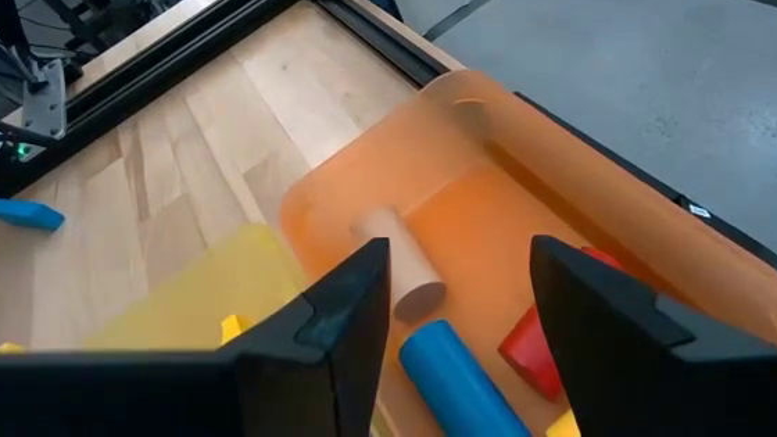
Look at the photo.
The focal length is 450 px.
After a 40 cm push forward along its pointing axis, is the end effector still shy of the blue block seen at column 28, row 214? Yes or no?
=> No
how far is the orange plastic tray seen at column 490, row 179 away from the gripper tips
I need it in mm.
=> 169 mm
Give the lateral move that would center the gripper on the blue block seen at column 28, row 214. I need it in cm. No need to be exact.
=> 34 cm left
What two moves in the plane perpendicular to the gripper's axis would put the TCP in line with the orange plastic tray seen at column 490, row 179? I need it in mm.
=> 34 mm right, 35 mm down
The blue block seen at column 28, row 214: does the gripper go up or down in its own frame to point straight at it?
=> Down
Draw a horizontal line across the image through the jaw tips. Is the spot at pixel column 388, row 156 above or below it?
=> Above
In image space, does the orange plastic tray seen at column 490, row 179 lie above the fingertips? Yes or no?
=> Yes
